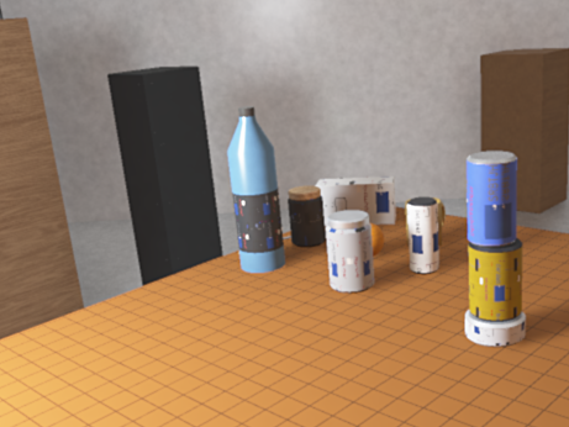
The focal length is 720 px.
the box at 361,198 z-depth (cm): 160.6
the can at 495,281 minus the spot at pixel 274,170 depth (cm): -38.6
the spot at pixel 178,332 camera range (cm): 115.2
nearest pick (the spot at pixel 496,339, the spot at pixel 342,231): spot at pixel 496,339
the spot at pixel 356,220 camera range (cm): 120.5
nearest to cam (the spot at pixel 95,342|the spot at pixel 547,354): spot at pixel 547,354
